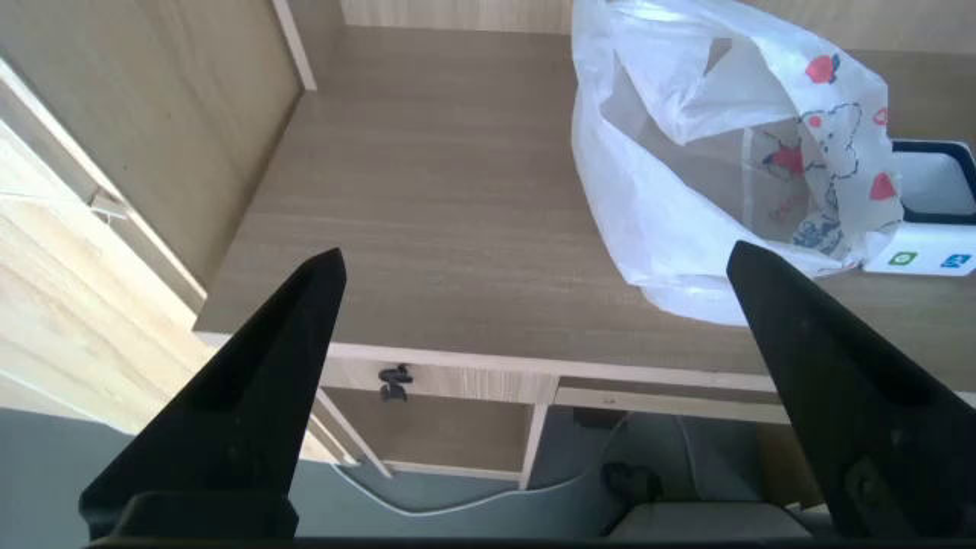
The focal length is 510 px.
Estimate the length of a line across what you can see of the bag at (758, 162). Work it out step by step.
Real size ≈ 26.1 cm
Endpoints: (577, 162), (892, 162)
Size in the image = 892 - 577 = 315 px
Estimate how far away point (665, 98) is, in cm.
50.6
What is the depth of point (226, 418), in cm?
7.9
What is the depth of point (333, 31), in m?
0.63
